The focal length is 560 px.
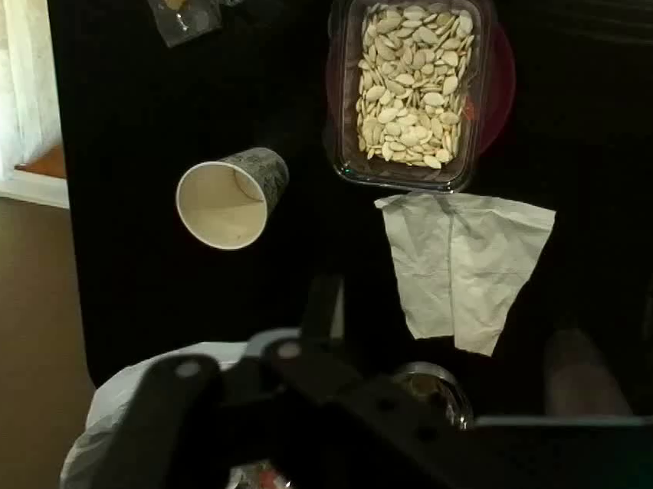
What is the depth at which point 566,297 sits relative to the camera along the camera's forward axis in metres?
0.614

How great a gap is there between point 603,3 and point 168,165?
49.4cm

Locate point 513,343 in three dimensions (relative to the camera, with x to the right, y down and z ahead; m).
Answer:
(0.223, 0.119, 0.652)

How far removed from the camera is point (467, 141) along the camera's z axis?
53.1 cm

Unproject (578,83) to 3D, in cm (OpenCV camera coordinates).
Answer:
(24.7, -15.9, 52.7)

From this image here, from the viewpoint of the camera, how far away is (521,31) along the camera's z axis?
1.721ft

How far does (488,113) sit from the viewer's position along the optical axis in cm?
53.6

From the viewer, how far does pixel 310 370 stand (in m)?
0.110

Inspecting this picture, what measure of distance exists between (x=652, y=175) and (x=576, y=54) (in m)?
0.147

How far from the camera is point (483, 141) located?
1.798 feet

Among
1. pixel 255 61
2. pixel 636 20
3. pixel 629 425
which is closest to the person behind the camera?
pixel 629 425

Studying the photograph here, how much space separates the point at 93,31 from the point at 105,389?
15.05 inches

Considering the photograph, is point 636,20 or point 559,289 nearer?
point 636,20

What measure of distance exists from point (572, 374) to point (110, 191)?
56.9 cm

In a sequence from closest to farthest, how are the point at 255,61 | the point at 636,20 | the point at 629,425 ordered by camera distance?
the point at 629,425, the point at 636,20, the point at 255,61

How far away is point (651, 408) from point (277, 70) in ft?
1.916

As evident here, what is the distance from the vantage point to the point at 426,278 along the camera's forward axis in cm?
64.9

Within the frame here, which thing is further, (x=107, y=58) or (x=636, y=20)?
(x=107, y=58)

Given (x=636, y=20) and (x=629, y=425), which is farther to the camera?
(x=636, y=20)

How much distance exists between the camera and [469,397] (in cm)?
69.6

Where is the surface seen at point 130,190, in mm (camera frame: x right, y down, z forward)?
(-233, -66, 706)

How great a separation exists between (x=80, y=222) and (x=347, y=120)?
0.390 m

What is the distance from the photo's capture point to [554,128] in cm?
54.9
